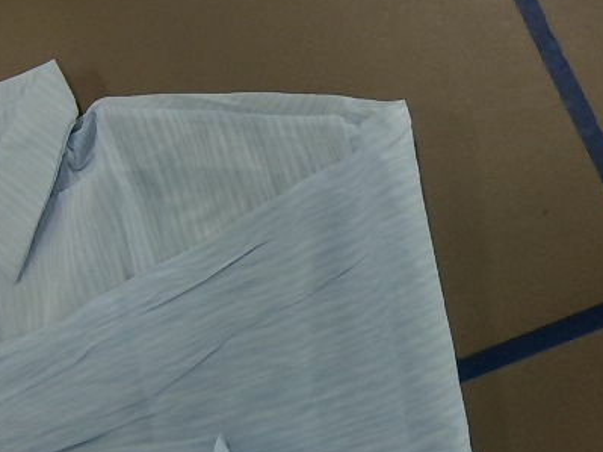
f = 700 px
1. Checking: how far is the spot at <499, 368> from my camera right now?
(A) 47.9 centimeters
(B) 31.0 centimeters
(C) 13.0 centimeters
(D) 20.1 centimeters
B
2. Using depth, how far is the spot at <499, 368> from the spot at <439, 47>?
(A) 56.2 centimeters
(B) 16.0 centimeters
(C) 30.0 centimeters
B
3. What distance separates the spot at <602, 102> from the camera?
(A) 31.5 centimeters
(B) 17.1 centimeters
A
